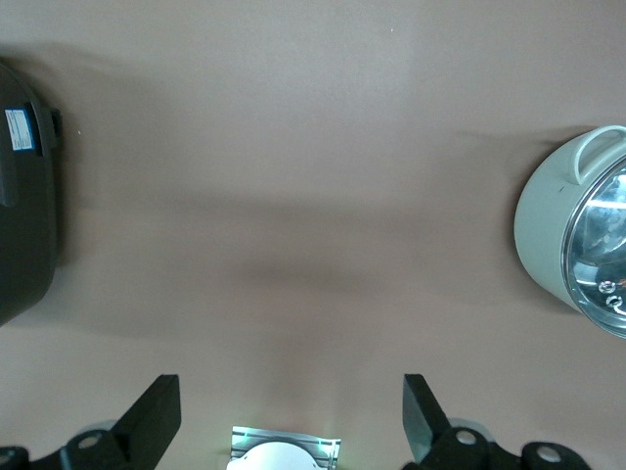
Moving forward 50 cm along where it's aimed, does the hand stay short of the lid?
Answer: no
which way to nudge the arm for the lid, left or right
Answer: right
